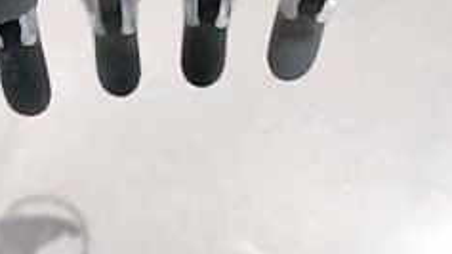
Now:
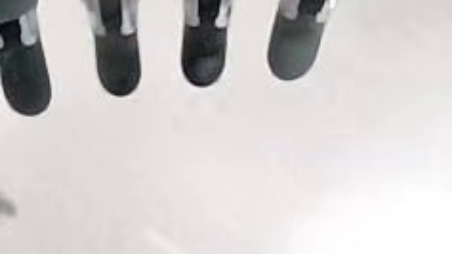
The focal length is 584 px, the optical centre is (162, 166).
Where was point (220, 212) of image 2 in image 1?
[312, 220]
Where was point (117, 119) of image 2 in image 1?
[205, 133]
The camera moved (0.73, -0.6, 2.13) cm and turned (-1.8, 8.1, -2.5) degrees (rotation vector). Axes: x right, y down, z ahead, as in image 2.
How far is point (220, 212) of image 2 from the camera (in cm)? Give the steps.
In image 1: (312, 220)
Lens distortion: small
Without the rotation = (312, 220) rotated by (1.8, -8.1, 2.5) degrees = (224, 205)
Shift in y = 205 - 212 = -7 px, too small to triangulate
Depth ≈ 62.5 cm
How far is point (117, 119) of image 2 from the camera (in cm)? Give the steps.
In image 1: (205, 133)
Lens distortion: small
Without the rotation = (205, 133) rotated by (1.8, -8.1, 2.5) degrees = (124, 115)
Shift in x = 124 - 117 = 7 px, too small to triangulate
Depth ≈ 65.1 cm
